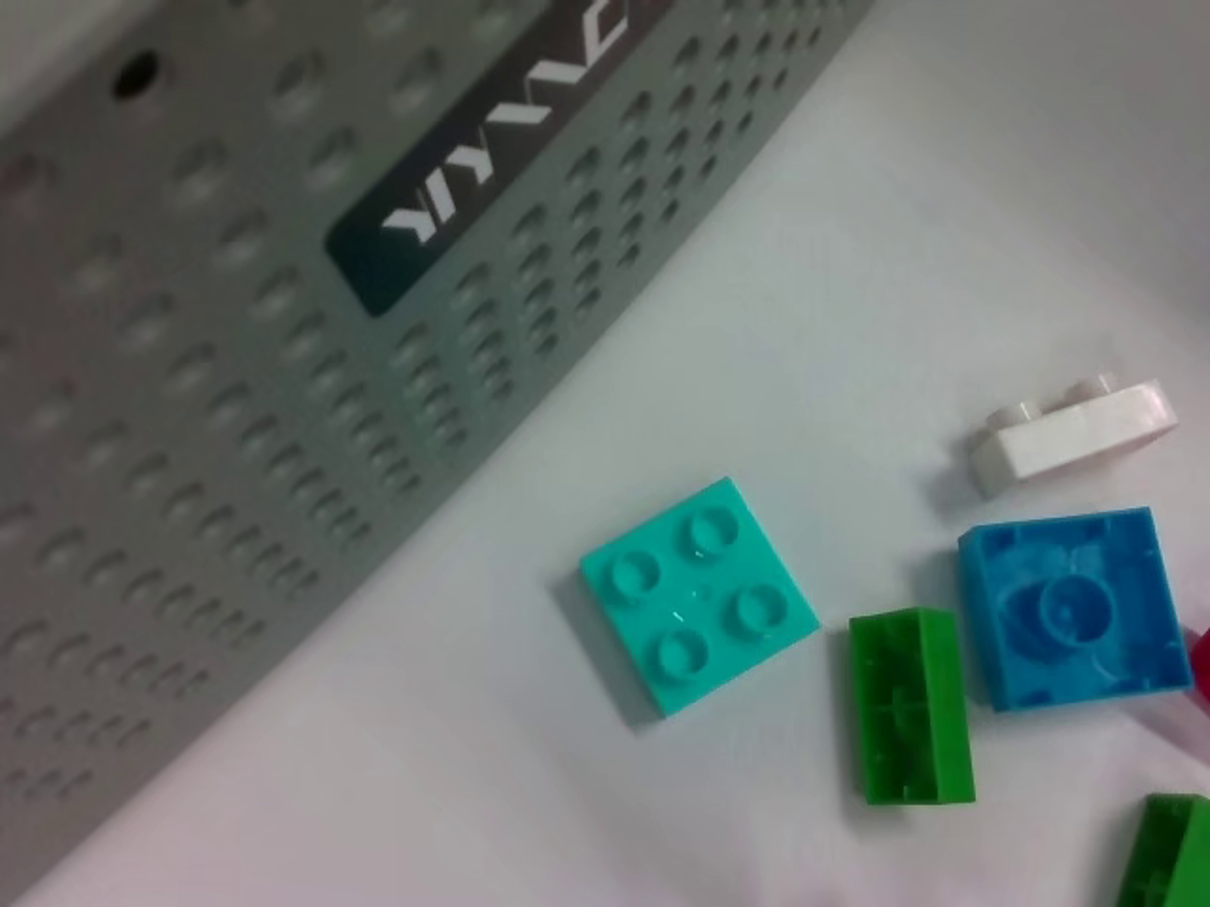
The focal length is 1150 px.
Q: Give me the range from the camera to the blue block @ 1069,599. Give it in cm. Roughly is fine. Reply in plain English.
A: The blue block @ 1069,599 appears at a camera distance of 20 cm.
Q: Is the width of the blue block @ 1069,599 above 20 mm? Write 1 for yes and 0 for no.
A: 1
